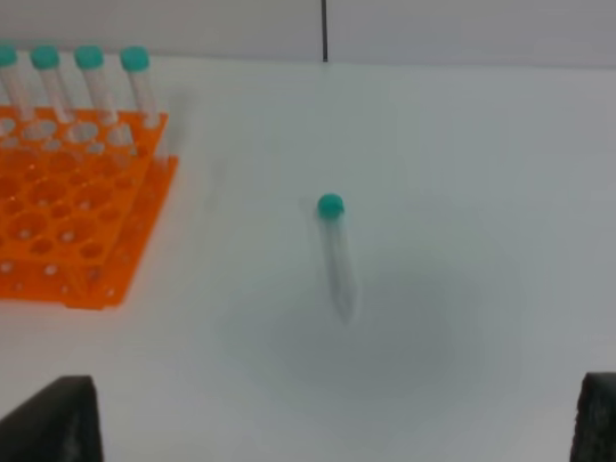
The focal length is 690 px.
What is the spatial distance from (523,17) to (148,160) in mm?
352

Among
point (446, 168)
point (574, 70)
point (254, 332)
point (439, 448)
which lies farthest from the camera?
point (574, 70)

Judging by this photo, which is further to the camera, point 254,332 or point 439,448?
point 254,332

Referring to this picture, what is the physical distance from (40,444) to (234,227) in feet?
1.40

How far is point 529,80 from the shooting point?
2.122 feet

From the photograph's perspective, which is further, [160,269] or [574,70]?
[574,70]

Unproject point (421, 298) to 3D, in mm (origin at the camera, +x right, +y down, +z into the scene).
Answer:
(79, 47, 480)

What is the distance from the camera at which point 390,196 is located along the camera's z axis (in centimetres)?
54.9

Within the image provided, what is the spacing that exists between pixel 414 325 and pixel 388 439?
0.08 meters

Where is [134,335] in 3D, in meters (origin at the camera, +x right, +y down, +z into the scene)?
(-0.117, 0.071, 0.470)

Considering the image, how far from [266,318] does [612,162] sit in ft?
1.02

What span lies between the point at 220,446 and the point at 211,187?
22.4cm

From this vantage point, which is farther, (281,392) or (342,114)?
(342,114)

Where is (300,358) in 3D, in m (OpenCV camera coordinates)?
(-0.005, 0.083, 0.452)

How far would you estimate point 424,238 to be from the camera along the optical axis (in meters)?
0.52

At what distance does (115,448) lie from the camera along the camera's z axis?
416 millimetres

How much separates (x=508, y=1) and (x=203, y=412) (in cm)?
43.5

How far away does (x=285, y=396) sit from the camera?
0.43 metres

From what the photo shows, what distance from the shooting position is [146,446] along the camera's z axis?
41.6cm

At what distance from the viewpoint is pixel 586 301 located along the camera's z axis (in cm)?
47.2

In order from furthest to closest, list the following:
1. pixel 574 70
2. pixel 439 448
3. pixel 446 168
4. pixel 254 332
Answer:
pixel 574 70, pixel 446 168, pixel 254 332, pixel 439 448

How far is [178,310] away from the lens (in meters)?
0.48

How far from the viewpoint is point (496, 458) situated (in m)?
0.40
